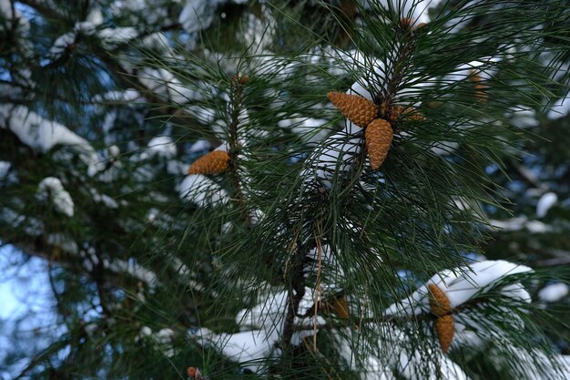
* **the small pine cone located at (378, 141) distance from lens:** 1.188m
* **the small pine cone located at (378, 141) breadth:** 0.030m
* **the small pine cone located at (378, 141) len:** 0.062m
